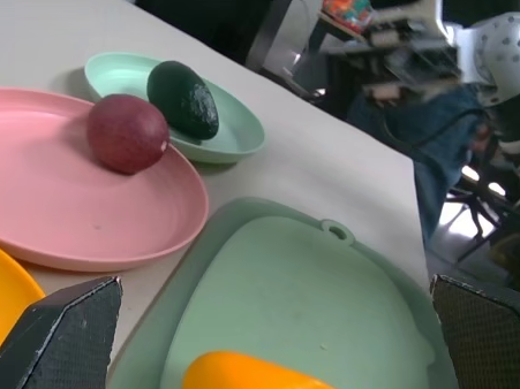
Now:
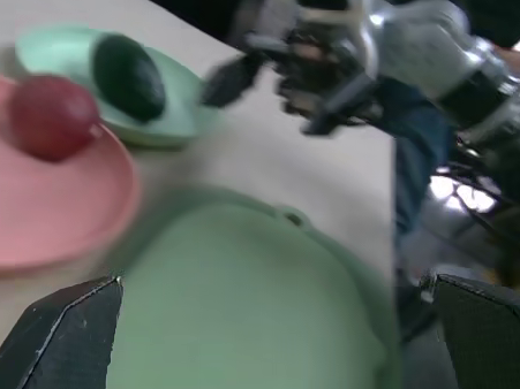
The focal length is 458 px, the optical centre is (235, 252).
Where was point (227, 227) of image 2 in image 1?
[283, 237]
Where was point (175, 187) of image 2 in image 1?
[233, 200]
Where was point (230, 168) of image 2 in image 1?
[276, 185]
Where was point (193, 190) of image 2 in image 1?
[248, 203]
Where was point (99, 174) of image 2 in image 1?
[168, 186]
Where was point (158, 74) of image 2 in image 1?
[211, 97]
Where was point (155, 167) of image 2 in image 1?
[212, 182]
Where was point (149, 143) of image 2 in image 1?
[204, 160]
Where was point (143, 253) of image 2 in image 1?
[215, 257]
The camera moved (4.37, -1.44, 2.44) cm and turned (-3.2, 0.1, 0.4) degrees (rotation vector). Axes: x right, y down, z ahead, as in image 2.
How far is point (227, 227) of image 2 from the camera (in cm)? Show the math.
In image 1: (283, 237)
Lens distortion: small
Corrected for the turn = (283, 237) rotated by (3.2, -0.1, -0.4) degrees = (282, 211)
Shift in x = 282 - 227 = 55 px
Pixels from centre = 282 - 235 = 47 px
Depth = (focal length · move right - pixels from centre · move ahead) / shift = (458 · 4.37 - 47 · 2.44) / 55 = (2001.46 - 114.68) / 55 = 1886.78 / 55 = 34.3 cm
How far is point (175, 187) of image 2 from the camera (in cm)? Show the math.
In image 1: (233, 200)
Lens distortion: small
Corrected for the turn = (233, 200) rotated by (3.2, -0.1, -0.4) degrees = (232, 174)
Shift in x = 232 - 175 = 57 px
Pixels from centre = 232 - 235 = -3 px
Depth = (focal length · move right - pixels from centre · move ahead) / shift = (458 · 4.37 - (-3) · 2.44) / 57 = (2001.46 - (-7.32)) / 57 = 2008.78 / 57 = 35.2 cm
